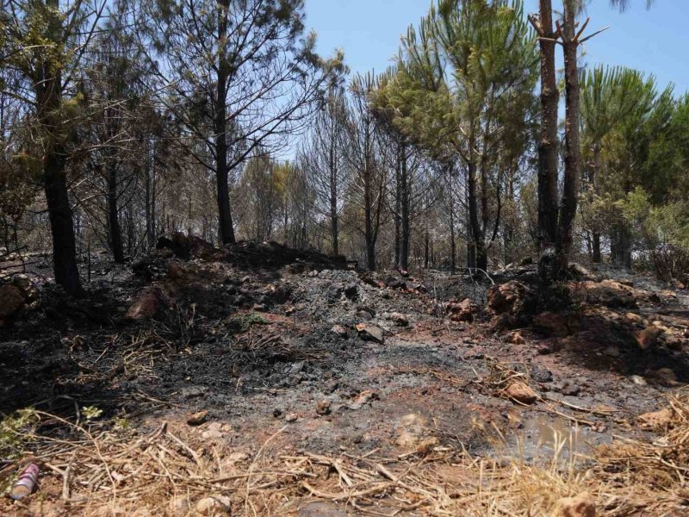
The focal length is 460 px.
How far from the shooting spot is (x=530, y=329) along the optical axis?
18.0 feet

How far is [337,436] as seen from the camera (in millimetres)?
2940

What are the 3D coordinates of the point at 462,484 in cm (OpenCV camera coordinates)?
(62, 118, 241)

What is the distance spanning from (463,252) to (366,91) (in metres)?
13.8

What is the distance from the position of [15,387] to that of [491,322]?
16.2ft

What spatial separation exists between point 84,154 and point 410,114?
8.00 m

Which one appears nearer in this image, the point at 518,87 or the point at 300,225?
the point at 518,87

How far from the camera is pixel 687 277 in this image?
1067cm

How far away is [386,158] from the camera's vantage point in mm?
15344

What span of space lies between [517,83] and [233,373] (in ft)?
31.3

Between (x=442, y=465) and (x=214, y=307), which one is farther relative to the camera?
(x=214, y=307)

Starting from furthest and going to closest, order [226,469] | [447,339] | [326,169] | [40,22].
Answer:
1. [326,169]
2. [447,339]
3. [40,22]
4. [226,469]

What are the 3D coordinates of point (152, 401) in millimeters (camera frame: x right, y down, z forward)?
(-1446, 1078, 3467)

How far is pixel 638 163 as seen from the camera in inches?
726

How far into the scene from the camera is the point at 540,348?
16.1 feet

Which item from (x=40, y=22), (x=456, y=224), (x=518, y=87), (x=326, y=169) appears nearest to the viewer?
(x=40, y=22)

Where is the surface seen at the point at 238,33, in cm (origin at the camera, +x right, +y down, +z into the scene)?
(-224, -478, 978)

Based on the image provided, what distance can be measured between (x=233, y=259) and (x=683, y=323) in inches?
265

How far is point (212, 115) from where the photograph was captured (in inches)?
385

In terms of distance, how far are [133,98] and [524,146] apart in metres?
8.72

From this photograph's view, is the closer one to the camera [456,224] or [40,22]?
[40,22]

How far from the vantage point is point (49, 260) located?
884 centimetres

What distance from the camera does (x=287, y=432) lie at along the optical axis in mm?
3006
